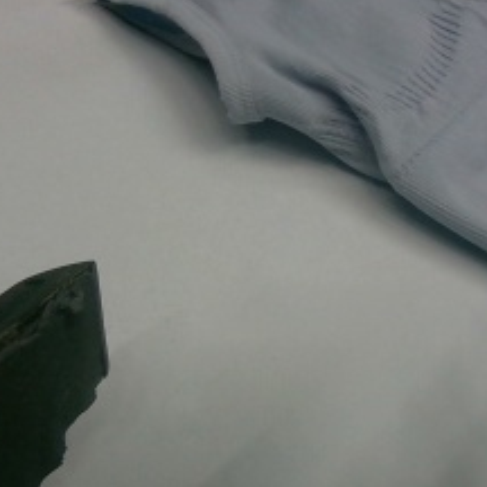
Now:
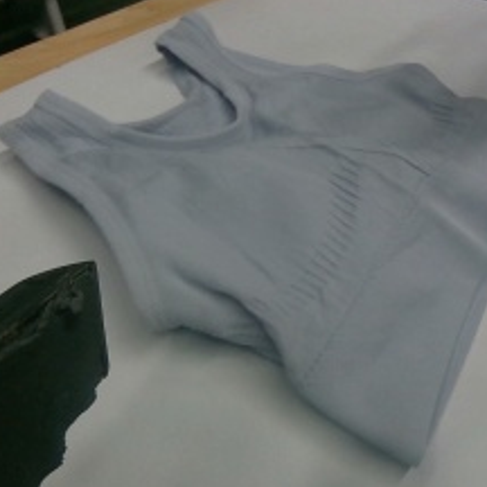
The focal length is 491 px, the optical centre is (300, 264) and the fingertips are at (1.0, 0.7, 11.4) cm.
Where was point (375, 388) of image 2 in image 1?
[478, 195]
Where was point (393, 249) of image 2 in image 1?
out of view
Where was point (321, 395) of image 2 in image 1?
[420, 185]
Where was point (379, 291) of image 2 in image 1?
[481, 118]
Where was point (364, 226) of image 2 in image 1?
[465, 59]
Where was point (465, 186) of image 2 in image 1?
out of view
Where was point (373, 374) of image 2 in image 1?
[475, 182]
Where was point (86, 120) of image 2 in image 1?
out of view
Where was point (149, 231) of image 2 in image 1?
[239, 27]
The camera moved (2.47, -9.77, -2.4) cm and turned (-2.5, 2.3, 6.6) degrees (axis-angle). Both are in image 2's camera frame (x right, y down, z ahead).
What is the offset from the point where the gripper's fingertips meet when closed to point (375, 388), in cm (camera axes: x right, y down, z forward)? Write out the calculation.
Same point in image 1: (478, 195)
Lens distortion: small
Corrected for the turn = (478, 195) rotated by (2.5, -2.3, -6.6) degrees = (447, 155)
Shift in y = 155 - 388 = -233 px
Pixels from centre = 155 - 264 = -109 px
Depth = (focal length · move down - pixels from centre · move ahead) / shift = (491 · (-9.77) - (-109) · (-2.4)) / (-233) = (-4797.07 - 261.6) / (-233) = -5058.67 / (-233) = 21.7 cm
Right of the camera = (x - centre x) · depth / focal length = (375 - 300) · 21.7 / 491 = 3.3 cm
Down from the camera = (y - centre y) · depth / focal length = (388 - 264) · 21.7 / 491 = 5.5 cm
Offset = (right, down, depth) - fingertips = (3.3, 5.5, 21.7) - (1.0, 0.7, 11.4) = (2.3, 4.8, 10.3) cm
Between the fingers? no
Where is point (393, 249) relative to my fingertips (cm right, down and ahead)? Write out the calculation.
Same point in image 1: out of view, so can't triangulate
Depth ≈ 25.9 cm
Right of the camera = (x - centre x) · depth / focal length = (393 - 300) · 25.9 / 491 = 4.9 cm
Down from the camera = (y - centre y) · depth / focal length = (249 - 264) · 25.9 / 491 = -0.8 cm
Offset = (right, down, depth) - fingertips = (4.9, -0.8, 25.9) - (1.0, 0.7, 11.4) = (3.9, -1.5, 14.5) cm
Between the fingers? no
